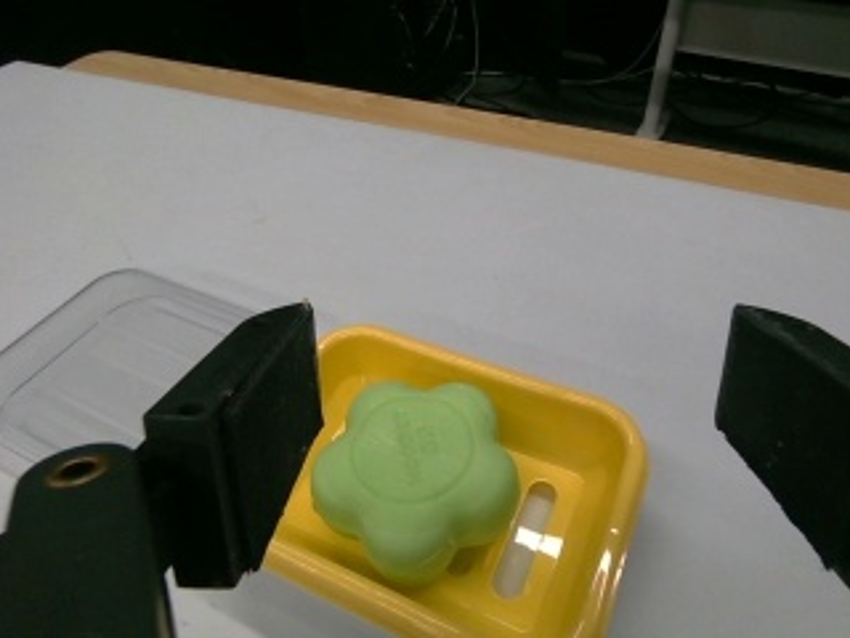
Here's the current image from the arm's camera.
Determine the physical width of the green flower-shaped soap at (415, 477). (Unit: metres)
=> About 0.060 m across.
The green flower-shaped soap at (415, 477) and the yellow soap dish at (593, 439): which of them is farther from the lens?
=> That's the yellow soap dish.
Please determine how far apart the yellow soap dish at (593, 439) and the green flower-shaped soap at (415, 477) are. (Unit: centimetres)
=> About 6.7 cm, straight-line.
